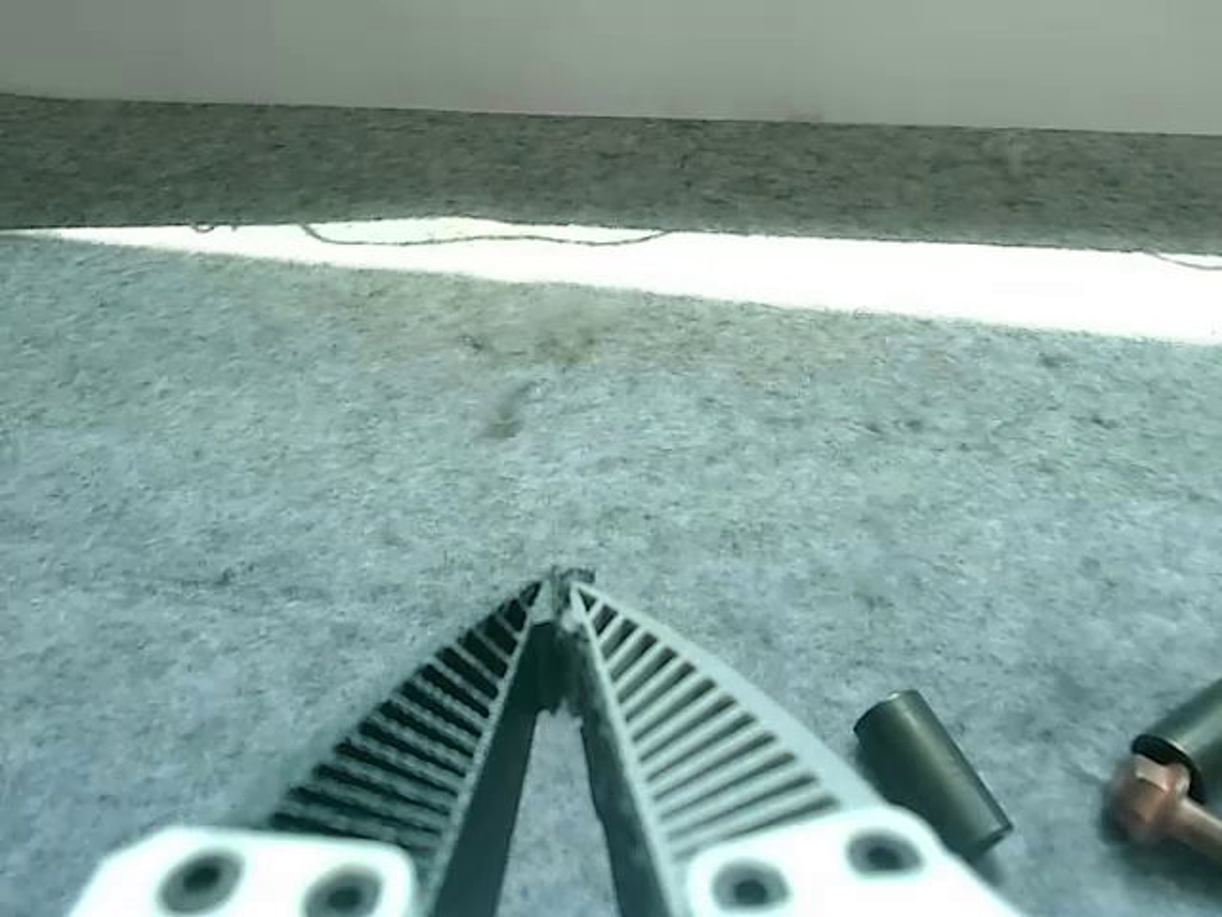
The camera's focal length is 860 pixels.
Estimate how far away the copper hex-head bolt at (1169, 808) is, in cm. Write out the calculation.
Actual span: about 1.6 cm
Edges: (1163, 838), (1179, 765)
Apparent span = sqrt((1179 - 1163)^2 + (838 - 765)^2) = 75 px
Distance from the camera = focal length * actual span / apparent span = 860 * 1.6 / 75 = 18.3 cm
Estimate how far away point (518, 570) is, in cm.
24.3
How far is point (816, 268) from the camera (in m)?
0.341
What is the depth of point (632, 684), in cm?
10.7
